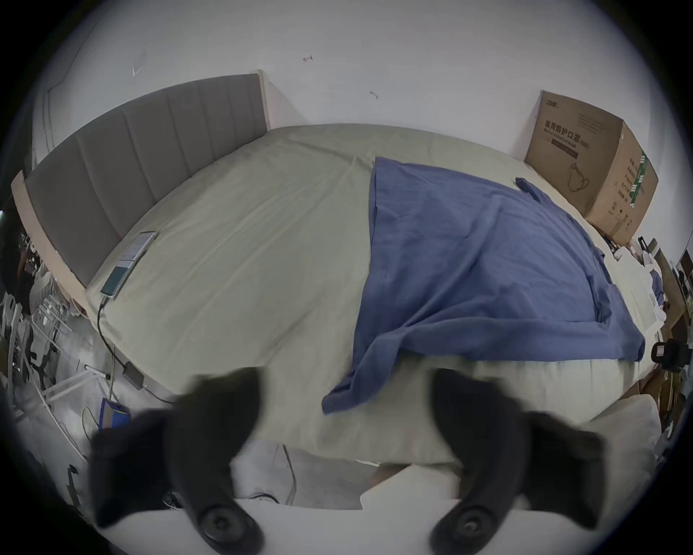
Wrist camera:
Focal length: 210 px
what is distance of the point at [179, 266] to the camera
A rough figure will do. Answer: roughly 24 cm
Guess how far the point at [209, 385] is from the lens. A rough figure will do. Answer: roughly 6 cm
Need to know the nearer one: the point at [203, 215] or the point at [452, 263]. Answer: the point at [452, 263]
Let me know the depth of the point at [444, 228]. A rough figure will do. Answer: roughly 26 cm
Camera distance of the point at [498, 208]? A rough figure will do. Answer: roughly 31 cm
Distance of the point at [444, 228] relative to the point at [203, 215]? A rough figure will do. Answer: roughly 42 cm
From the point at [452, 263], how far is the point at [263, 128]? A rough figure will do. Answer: roughly 116 cm
